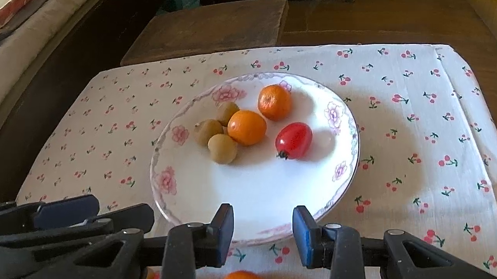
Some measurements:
Sliding the orange @ column 275, row 100 over to the white floral plate @ column 264, row 187 would move it in the image in this vertical direction: down.
the on-screen vertical direction for getting the white floral plate @ column 264, row 187 to the red tomato @ column 294, row 140 is up
